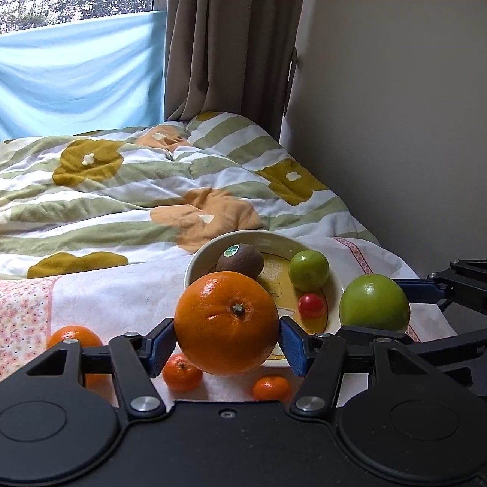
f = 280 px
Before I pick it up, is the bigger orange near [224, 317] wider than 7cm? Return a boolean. false
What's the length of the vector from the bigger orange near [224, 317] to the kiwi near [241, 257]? It comes to 21.0cm.
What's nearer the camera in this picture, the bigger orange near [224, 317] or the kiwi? Pretty sure it's the bigger orange.
